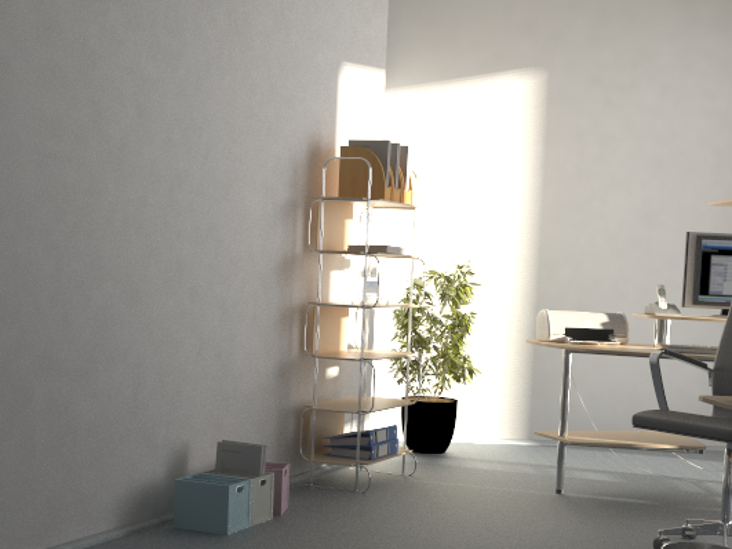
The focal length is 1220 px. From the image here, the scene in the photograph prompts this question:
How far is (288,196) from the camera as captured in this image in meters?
5.79

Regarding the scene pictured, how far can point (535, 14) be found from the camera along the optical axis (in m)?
7.61

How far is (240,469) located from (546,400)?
3.12 m

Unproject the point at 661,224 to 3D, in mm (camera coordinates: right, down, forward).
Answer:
(1850, -314, 7656)

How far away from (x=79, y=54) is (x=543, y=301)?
4012 mm

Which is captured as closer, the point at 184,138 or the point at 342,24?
the point at 184,138

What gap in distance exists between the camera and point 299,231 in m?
5.91

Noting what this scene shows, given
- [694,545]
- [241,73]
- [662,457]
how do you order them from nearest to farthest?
[694,545] → [241,73] → [662,457]

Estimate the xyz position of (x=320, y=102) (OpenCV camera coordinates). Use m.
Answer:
(-0.22, -0.83, 6.06)

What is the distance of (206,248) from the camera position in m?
5.14

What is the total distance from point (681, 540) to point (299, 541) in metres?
1.58

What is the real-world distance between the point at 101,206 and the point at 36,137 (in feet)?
1.36

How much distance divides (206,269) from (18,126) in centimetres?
126

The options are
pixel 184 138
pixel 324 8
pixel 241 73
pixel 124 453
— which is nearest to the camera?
pixel 124 453

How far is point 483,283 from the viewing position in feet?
25.0

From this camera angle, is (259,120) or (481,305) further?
(481,305)

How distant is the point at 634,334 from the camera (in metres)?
7.65

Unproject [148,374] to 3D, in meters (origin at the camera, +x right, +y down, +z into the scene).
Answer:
(-0.85, 0.39, 4.78)

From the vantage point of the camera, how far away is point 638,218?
7652mm

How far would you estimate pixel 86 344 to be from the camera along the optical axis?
4411mm

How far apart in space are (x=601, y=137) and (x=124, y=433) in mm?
4090

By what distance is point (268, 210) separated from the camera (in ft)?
18.4
